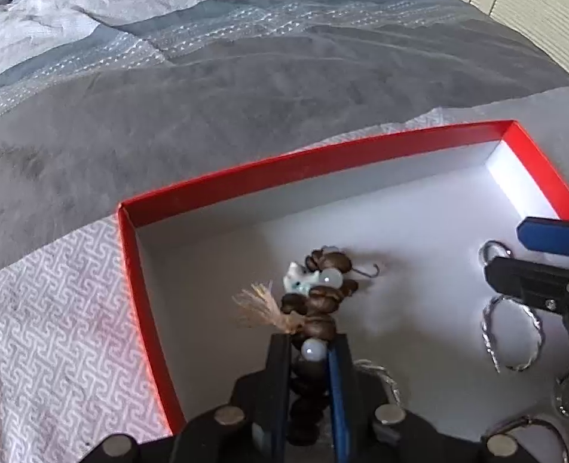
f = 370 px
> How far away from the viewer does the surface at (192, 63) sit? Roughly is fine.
0.25 m
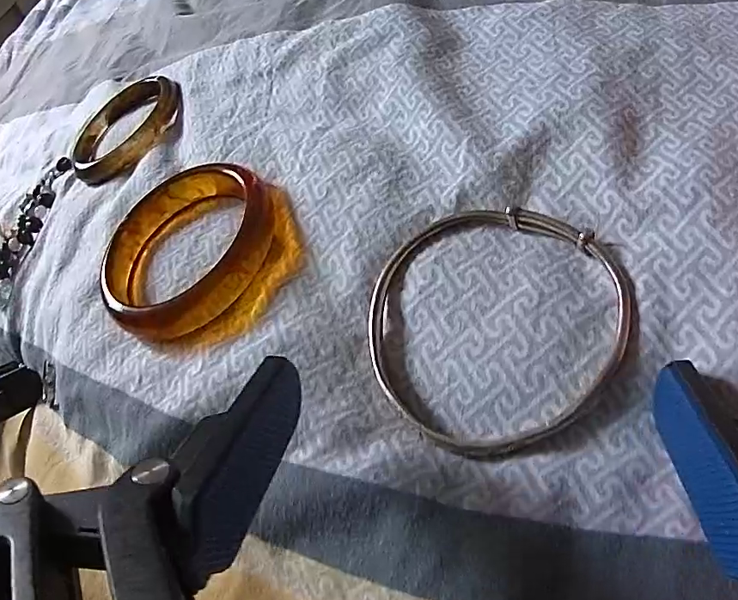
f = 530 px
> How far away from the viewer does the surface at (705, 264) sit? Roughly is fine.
0.11 m
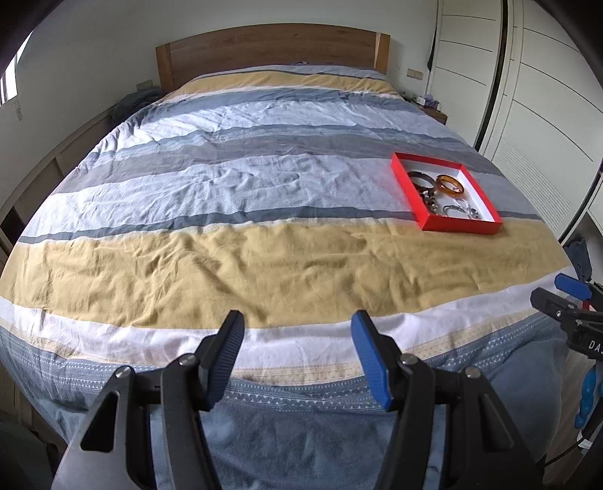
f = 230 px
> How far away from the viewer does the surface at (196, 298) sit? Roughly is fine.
0.26 m
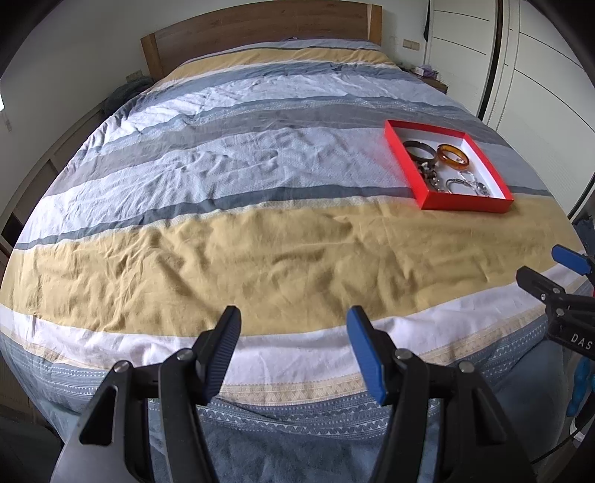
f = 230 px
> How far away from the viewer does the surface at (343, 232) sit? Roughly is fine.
0.26 m
